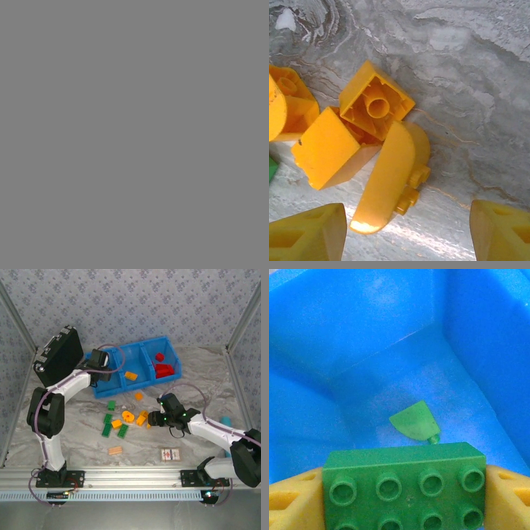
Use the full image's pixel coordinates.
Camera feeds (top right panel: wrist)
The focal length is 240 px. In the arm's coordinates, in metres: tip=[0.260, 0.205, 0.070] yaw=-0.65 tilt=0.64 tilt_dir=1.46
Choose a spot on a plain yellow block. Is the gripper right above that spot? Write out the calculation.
Plain yellow block: pixel (333, 154)
Where the gripper would land: (440, 189)
Error right in the picture ≈ -0.052 m
Error up in the picture ≈ 0.022 m
Picture right, in the arm's axes = (cos(yaw), sin(yaw)) = (cos(-0.65), sin(-0.65)) = (0.796, -0.605)
Picture up, in the arm's axes = (-sin(yaw), cos(yaw)) = (0.605, 0.796)
Move = error right × picture right + error up × picture up = -0.052 × (0.796, -0.605) + 0.022 × (0.605, 0.796) = (-0.028, 0.049) m
New position = tip + move = (0.260, 0.205) + (-0.028, 0.049) = (0.232, 0.254) m
Length of the move = √((-0.028)² + 0.049²) = 0.056 m
Lined up (within 0.02 m)? 0.056 ≥ 0.02, so no
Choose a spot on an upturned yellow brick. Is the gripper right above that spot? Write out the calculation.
Upturned yellow brick: pixel (375, 100)
Where the gripper would land: (440, 189)
Error right in the picture ≈ -0.033 m
Error up in the picture ≈ 0.053 m
Picture right, in the arm's axes = (cos(yaw), sin(yaw)) = (cos(-0.65), sin(-0.65)) = (0.796, -0.605)
Picture up, in the arm's axes = (-sin(yaw), cos(yaw)) = (0.605, 0.796)
Move = error right × picture right + error up × picture up = -0.033 × (0.796, -0.605) + 0.053 × (0.605, 0.796) = (0.006, 0.062) m
New position = tip + move = (0.260, 0.205) + (0.006, 0.062) = (0.266, 0.267) m
Length of the move = √(0.006² + 0.062²) = 0.062 m
Lined up (within 0.02 m)? 0.062 ≥ 0.02, so no
